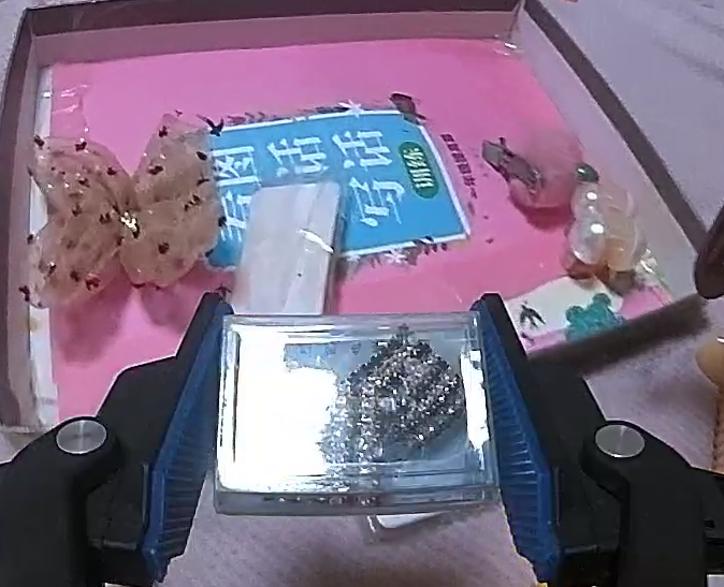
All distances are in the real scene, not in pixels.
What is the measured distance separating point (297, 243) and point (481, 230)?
9.3 centimetres

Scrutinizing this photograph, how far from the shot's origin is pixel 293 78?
339mm

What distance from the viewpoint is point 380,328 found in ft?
0.349

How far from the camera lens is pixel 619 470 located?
0.238 ft

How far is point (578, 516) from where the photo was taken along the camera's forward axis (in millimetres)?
70

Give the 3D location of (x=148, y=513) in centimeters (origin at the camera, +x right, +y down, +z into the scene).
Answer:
(-2.3, 2.6, 6.9)

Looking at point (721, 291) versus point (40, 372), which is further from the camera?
point (40, 372)

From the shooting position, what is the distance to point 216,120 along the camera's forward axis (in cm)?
31.4

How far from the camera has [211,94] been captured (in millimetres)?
322

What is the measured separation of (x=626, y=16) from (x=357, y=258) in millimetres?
309

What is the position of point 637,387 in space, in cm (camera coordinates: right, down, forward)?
(11.9, 4.5, 27.1)

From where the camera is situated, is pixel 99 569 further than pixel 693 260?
No

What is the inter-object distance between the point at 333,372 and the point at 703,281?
0.513 ft

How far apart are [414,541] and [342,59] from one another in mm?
258

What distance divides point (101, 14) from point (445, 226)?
20.7 cm

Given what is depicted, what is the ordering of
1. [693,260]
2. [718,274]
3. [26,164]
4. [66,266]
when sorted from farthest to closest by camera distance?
[693,260], [26,164], [66,266], [718,274]

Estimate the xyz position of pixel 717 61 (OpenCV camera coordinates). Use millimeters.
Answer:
(266, -159, 417)

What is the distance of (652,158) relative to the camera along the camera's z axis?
1.013 feet

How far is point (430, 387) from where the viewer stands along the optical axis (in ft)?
0.338

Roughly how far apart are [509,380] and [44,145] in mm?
238

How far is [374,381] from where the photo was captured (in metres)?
0.102

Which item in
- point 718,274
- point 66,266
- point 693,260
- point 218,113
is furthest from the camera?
point 218,113

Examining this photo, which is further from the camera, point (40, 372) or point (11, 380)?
point (40, 372)
